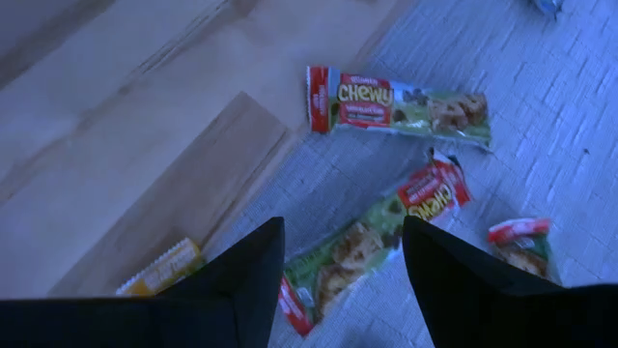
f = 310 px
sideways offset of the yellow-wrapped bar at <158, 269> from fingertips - Left 9.0cm
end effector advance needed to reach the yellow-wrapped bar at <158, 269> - 3.7cm
